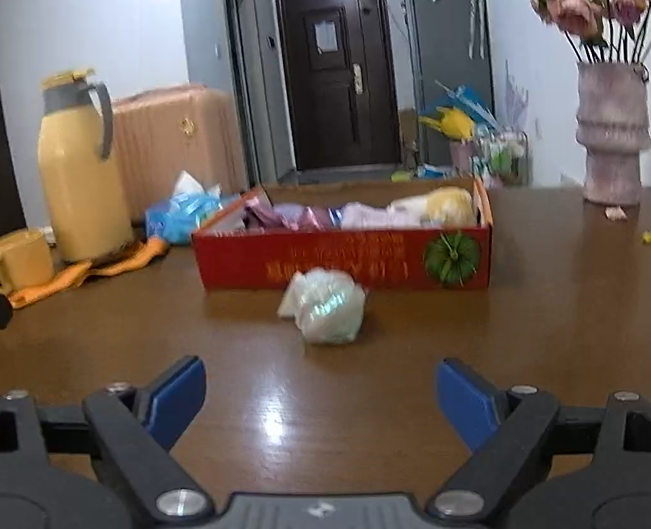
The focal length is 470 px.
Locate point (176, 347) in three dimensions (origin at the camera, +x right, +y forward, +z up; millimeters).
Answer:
(-141, 427, -79)

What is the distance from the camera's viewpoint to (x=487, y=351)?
36.3 centimetres

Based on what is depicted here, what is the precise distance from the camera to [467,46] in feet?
9.38

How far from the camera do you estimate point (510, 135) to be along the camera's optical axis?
6.945 feet

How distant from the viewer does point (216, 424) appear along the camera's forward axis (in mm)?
318

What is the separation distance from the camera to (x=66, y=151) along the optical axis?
0.65 metres

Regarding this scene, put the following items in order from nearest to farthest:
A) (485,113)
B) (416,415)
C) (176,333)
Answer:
(416,415) → (176,333) → (485,113)

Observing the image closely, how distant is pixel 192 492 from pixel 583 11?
0.65m

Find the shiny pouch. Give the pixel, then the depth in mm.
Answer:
[327,305], 398 mm

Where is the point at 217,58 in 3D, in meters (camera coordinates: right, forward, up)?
(-0.816, 3.280, 1.562)

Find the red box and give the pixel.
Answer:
(341, 262)

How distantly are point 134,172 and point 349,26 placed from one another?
4.37 m

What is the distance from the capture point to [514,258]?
52.9cm

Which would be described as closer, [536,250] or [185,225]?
[536,250]

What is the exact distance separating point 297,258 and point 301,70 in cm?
471.3

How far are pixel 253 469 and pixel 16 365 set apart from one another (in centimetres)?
30.9

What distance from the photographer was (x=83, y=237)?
689mm

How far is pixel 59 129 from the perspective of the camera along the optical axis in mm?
640

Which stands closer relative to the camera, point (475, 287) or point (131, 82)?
point (475, 287)

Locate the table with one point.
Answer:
(544, 335)
